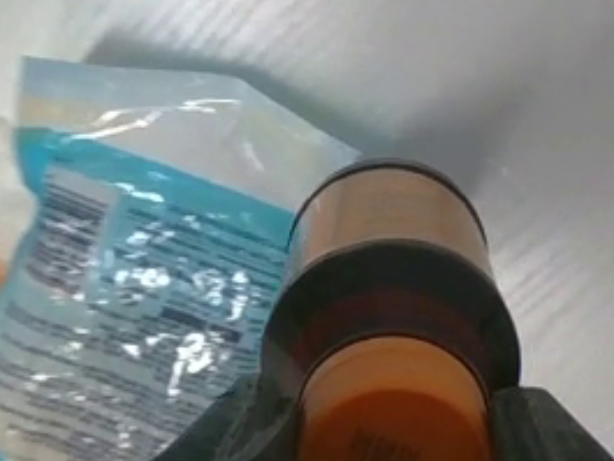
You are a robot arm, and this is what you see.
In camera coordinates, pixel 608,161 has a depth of 25.8 cm.
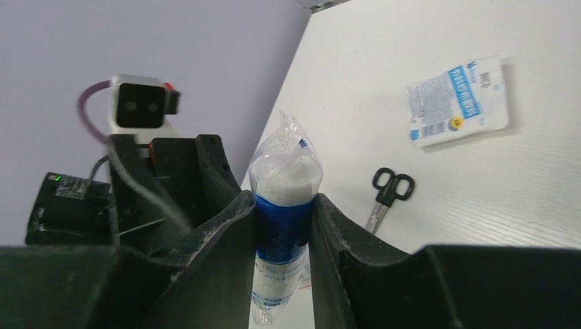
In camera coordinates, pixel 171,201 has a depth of 18.9 cm.
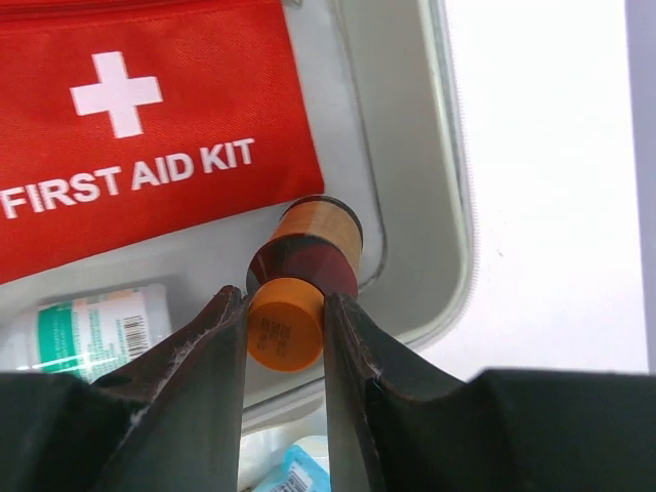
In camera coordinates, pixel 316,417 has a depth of 27.9 cm.
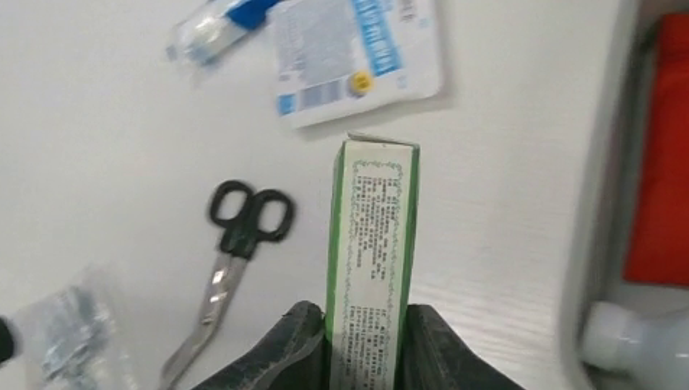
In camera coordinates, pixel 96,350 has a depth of 41.4 cm.
